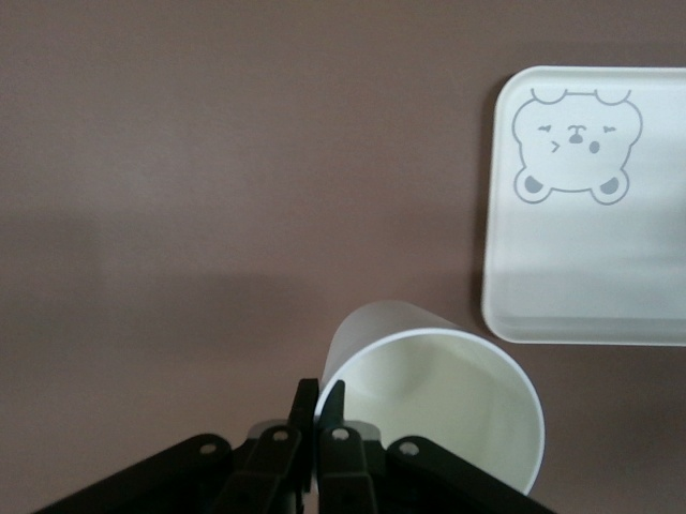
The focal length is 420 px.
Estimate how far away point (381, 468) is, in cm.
11.0
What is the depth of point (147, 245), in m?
0.355
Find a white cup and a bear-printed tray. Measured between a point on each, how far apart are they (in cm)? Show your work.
White cup: at (422, 377), depth ≈ 21.0 cm
Bear-printed tray: at (584, 267), depth ≈ 34.7 cm
Offset across the image ≈ 17.0 cm
Depth offset = 34.7 - 21.0 = 13.7 cm
Straight-line distance = √(offset across the image² + depth offset²) = √(17.0² + 13.7²) = 21.8 cm
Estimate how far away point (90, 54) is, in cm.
33.2
